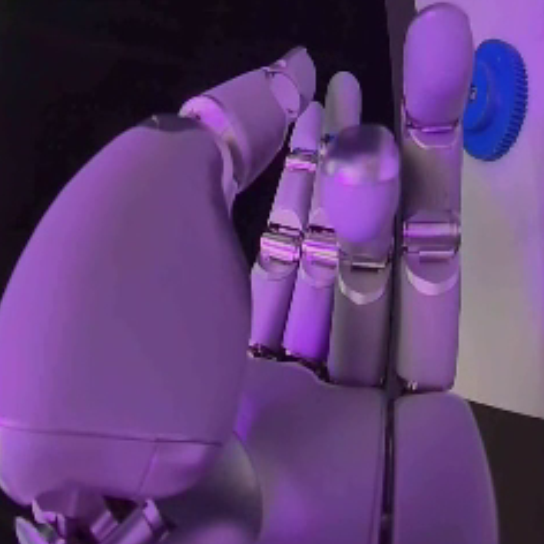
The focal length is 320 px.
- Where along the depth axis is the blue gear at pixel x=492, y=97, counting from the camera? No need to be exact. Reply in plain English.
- Somewhere near 151 millimetres.
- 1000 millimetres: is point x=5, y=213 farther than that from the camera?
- No
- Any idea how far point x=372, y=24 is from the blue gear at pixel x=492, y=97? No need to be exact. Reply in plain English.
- It's about 687 millimetres.
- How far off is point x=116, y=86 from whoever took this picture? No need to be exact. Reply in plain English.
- I'd say 631 millimetres.
